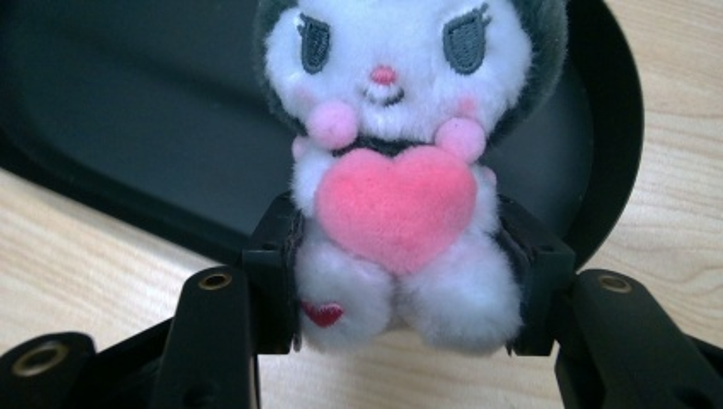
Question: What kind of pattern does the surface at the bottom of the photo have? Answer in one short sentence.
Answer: It has a light wood grain pattern.

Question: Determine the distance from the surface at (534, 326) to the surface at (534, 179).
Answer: 3.6in.

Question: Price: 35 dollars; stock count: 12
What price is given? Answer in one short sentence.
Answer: The price given is 35 dollars.

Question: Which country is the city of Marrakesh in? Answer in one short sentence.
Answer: Marrakesh is in Morocco.

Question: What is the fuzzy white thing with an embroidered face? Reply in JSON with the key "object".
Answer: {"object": "plush toy"}

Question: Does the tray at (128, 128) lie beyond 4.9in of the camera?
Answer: Yes.

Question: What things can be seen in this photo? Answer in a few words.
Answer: A plush toy, a black tray, a gripper and a wooden surface.

